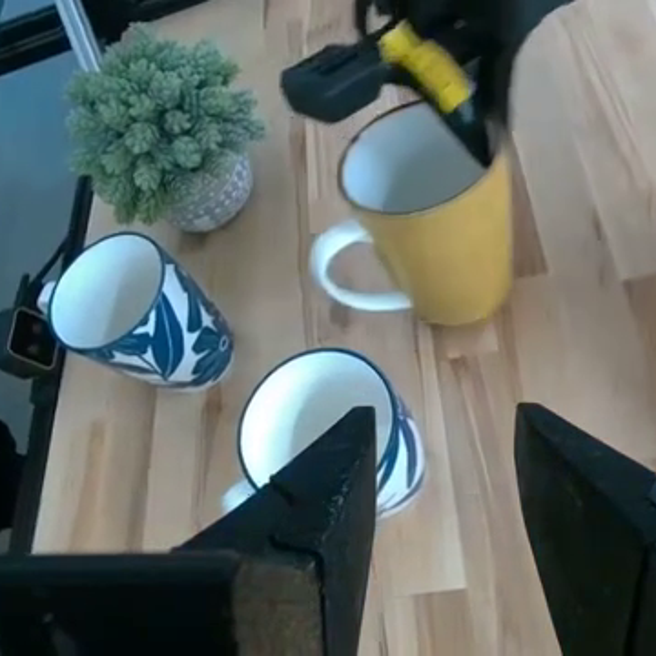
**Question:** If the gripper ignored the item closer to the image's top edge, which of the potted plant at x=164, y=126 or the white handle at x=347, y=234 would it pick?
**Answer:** The white handle.

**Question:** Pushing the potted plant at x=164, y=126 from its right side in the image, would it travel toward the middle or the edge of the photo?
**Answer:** The edge.

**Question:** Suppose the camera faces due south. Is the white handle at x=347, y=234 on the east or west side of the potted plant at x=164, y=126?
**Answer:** West.

